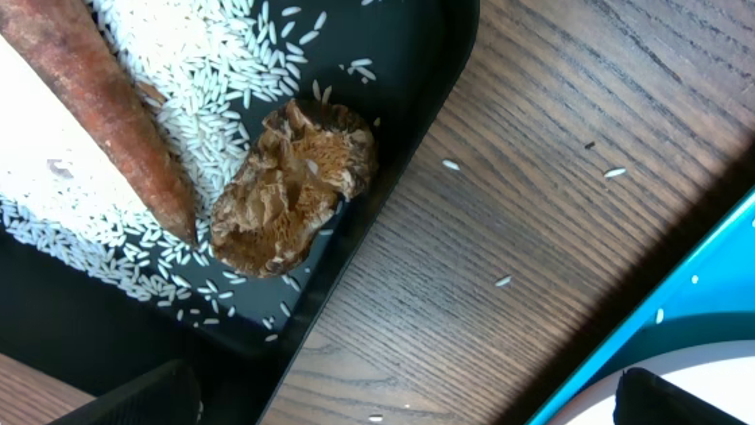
<question>Which half of the photo, left or right, would you crop off to get rid of the sausage at pixel (39, 18)?
a: left
b: right</question>
<answer>a: left</answer>
<question>Quick one, camera's view: which side of the sausage at pixel (39, 18) is closer to the gripper, left or right?
a: left
b: right</question>
<answer>b: right</answer>
<question>To hold on to the part of the black tray at pixel (61, 321) with a single half-width crop, which side should I cut away, left or right?
a: right
b: left</question>
<answer>a: right</answer>
